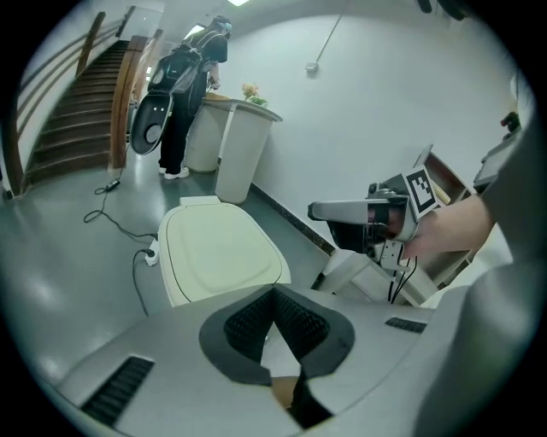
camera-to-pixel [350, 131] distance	0.786 m
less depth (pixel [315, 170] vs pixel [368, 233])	pixel [368, 233]
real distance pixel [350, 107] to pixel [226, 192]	1.240 m
